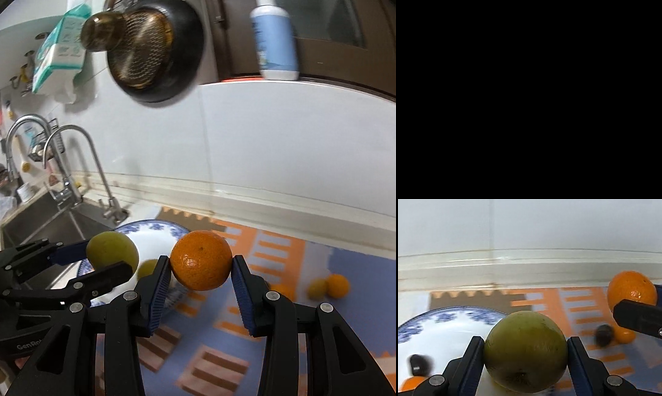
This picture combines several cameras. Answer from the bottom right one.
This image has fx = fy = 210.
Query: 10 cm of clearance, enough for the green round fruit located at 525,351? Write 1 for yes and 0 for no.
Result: 1
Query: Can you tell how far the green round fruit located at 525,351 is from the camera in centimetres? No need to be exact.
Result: 10
